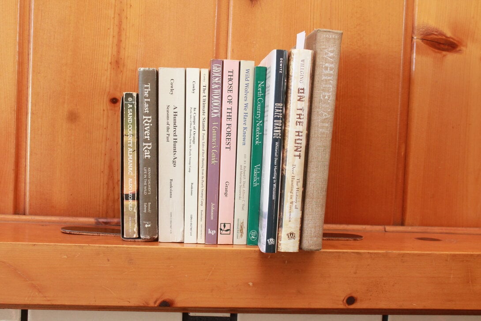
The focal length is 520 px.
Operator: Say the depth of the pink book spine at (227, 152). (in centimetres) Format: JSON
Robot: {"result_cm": 66.1}
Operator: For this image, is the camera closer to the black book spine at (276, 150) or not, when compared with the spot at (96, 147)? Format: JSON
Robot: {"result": true}
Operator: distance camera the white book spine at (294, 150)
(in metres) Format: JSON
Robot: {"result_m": 0.627}
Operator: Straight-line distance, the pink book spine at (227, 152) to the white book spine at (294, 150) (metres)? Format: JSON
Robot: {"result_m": 0.089}
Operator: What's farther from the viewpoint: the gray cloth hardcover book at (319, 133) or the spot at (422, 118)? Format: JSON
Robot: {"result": "spot at (422, 118)"}
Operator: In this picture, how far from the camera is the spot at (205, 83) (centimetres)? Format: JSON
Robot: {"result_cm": 66.1}
